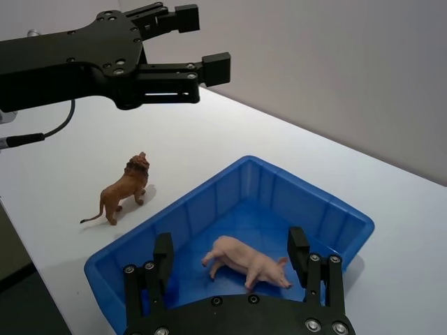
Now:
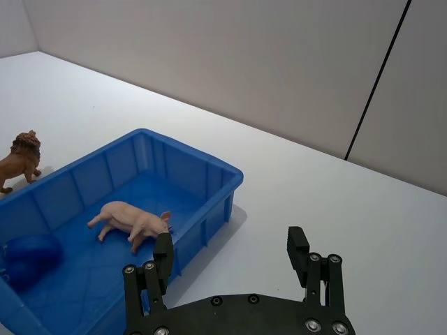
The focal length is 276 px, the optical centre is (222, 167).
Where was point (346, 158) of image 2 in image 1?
out of view
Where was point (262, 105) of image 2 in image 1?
[371, 127]
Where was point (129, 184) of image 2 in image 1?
[232, 212]
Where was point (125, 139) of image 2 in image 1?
[234, 168]
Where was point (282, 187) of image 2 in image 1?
[403, 230]
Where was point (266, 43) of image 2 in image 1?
[388, 60]
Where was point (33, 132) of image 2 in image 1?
[144, 154]
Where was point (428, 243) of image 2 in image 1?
out of view
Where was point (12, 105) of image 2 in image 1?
[113, 115]
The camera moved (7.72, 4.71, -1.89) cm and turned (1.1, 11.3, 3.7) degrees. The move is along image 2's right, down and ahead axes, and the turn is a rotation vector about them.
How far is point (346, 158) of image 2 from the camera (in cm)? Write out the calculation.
Match in image 1: out of view, so can't triangulate
Estimated depth ≈ 49.2 cm
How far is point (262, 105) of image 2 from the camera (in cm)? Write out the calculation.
Match in image 1: (371, 127)
Lens distortion: small
With the camera's turn undone = (371, 127) rotated by (-1.1, -11.3, -3.7) degrees = (304, 128)
Disparity in x = 304 - 262 = 42 px
Pixels from centre = 304 - 222 = 82 px
Depth = (focal length × move right - pixels from centre × move ahead) / disparity = (276 × 7.72 - 82 × (-1.89)) / 42 = (2130.72 - (-154.98)) / 42 = 2285.7 / 42 = 54.4 cm
